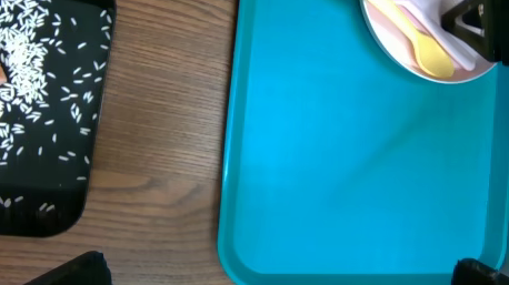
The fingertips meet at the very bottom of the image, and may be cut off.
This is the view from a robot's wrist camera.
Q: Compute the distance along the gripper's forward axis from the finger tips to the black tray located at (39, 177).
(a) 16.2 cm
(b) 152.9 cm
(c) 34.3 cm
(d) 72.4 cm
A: (a)
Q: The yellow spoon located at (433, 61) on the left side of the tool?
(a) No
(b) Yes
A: (a)
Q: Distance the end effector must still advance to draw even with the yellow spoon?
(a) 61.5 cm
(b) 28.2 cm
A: (b)
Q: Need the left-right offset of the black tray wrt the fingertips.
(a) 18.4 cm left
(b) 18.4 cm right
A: (a)
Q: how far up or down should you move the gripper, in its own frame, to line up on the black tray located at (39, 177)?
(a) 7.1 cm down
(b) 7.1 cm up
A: (a)
